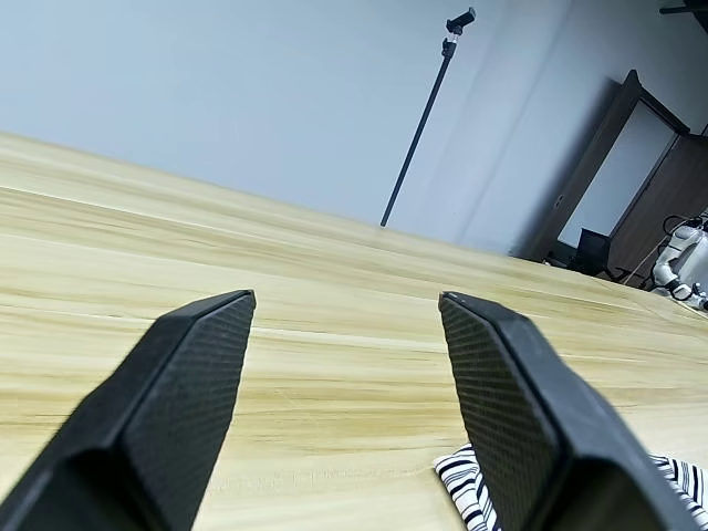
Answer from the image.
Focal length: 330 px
> Of point (382, 403) and point (401, 462), which has the smaller depth?
Point (401, 462)
> please estimate depth for point (464, 513)
No need to be exact.
9in
> Which is closer to the camera if you compare point (363, 381) and point (409, 445)?
Point (409, 445)
